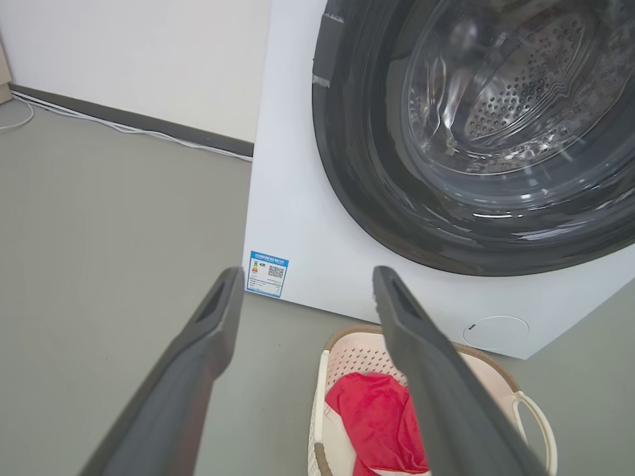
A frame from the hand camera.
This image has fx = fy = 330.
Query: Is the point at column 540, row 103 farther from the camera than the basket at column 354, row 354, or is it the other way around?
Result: The basket at column 354, row 354
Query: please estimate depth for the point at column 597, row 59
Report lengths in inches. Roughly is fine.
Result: Around 14 inches
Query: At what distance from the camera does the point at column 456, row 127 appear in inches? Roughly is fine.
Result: Around 16 inches
